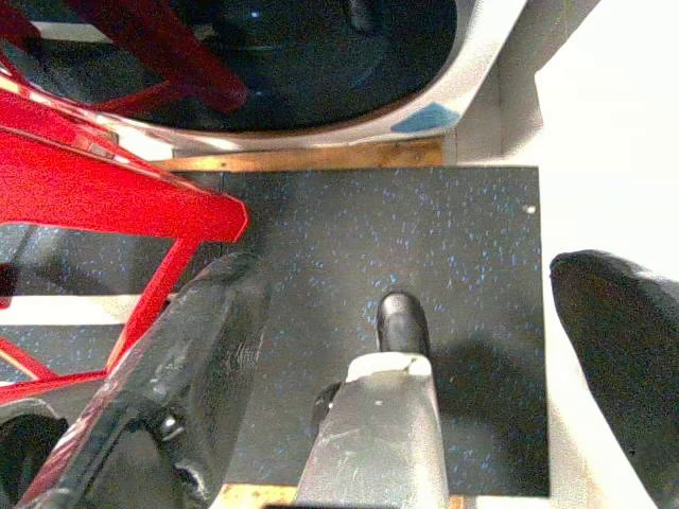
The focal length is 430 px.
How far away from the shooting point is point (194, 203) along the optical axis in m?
0.527

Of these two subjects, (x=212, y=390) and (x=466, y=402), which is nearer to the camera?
(x=212, y=390)

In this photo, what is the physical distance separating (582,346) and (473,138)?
71.6 centimetres

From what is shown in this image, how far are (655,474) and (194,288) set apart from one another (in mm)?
82

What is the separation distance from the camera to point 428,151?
67.0 cm

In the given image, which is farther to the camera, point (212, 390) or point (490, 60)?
point (490, 60)

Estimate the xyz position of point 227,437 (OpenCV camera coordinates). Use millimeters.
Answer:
(-18, 30, 68)

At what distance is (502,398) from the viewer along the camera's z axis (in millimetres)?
603

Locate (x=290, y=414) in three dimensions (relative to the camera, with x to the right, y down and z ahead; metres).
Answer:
(-0.074, 0.244, 0.636)

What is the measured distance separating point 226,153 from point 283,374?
36.2 centimetres

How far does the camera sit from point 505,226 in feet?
2.000

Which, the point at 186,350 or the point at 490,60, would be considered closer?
the point at 186,350

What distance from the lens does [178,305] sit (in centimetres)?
7.0

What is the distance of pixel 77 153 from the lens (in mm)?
378

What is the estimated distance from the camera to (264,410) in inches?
25.17

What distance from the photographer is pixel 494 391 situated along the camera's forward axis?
23.79 inches

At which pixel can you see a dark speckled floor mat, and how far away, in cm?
[476, 234], 61.4 cm

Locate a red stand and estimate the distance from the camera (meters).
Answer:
(96, 181), 0.379 meters

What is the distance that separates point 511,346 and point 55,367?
2.273ft
